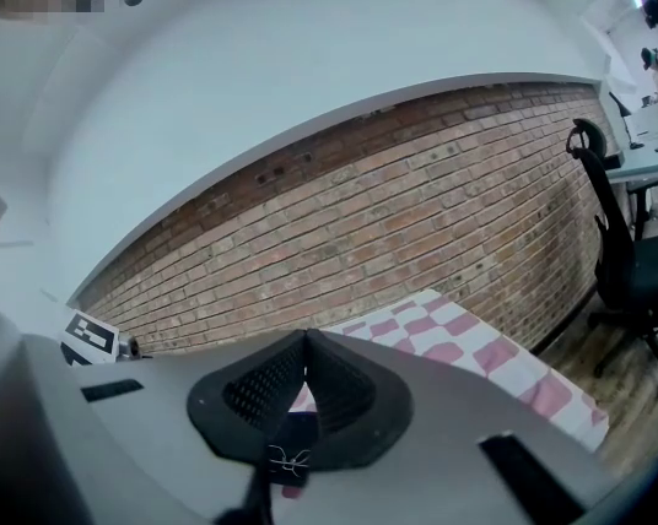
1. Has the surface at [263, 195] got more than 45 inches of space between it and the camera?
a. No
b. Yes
a
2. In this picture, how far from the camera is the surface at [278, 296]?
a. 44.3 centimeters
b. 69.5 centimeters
b
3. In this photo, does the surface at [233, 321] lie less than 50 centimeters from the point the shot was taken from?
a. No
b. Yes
a
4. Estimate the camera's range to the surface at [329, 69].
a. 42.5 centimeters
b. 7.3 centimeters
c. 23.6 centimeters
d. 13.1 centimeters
a
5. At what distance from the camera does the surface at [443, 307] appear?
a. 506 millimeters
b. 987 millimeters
a
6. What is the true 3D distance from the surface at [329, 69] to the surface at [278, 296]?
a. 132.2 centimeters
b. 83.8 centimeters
b
